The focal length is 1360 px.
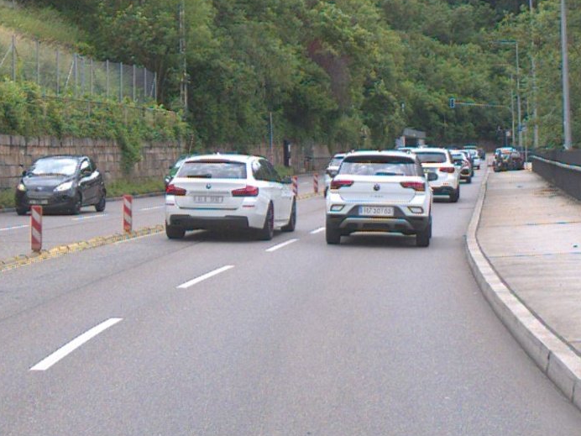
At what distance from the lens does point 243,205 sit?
22.6 m

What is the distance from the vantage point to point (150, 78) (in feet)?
213

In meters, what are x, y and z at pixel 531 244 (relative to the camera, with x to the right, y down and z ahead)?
(3.51, 0.36, 20.05)

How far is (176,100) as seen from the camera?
6139cm

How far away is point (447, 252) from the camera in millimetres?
21637

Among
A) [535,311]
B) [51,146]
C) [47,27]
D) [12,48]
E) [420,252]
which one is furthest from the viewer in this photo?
[47,27]

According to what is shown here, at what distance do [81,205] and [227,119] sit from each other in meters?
30.9

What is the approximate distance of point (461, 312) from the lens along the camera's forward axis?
13.4 meters

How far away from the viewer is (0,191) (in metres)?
36.8

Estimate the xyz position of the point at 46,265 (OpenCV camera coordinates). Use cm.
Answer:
(-334, 63, 1850)

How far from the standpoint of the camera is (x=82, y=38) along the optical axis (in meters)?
64.5

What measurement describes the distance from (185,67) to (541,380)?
55.1 m

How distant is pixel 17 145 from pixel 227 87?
83.7 feet

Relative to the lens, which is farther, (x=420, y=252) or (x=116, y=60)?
(x=116, y=60)

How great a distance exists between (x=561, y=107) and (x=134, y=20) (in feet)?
72.1

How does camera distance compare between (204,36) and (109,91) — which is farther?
(204,36)

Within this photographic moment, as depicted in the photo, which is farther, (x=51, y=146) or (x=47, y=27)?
(x=47, y=27)

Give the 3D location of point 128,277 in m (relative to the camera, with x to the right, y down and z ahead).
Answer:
(-1.99, 0.70, 16.62)

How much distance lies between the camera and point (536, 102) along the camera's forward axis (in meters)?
48.8

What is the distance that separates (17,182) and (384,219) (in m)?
18.5

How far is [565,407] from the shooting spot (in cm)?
845

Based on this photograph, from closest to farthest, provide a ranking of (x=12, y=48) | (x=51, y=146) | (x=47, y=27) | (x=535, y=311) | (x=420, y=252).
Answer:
(x=535, y=311)
(x=420, y=252)
(x=51, y=146)
(x=12, y=48)
(x=47, y=27)

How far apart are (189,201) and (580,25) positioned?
31.0 meters
